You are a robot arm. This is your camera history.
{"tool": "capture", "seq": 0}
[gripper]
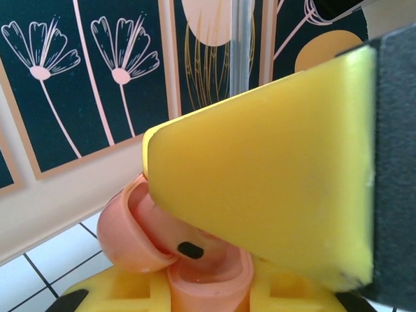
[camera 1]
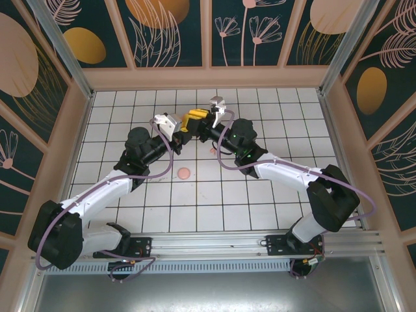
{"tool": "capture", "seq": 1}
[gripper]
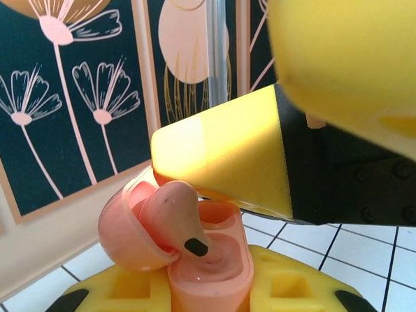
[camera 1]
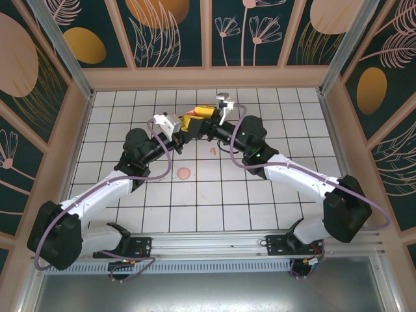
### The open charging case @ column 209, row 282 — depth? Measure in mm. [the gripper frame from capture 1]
63

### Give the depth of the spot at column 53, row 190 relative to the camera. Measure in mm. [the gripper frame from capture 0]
511

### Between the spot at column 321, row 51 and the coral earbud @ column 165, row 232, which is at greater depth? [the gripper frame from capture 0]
spot at column 321, row 51

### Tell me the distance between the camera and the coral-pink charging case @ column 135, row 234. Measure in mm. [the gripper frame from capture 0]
56

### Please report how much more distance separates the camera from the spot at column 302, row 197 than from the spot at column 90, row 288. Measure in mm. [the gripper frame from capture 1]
52

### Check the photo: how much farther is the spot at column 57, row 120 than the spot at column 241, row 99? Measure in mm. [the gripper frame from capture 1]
389

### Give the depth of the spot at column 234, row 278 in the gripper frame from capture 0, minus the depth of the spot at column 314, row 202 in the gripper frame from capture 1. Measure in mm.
-56

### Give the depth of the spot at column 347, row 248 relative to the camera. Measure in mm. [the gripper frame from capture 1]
525

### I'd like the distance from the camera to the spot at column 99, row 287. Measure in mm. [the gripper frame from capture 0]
63

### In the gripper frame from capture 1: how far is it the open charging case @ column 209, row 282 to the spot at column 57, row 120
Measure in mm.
522

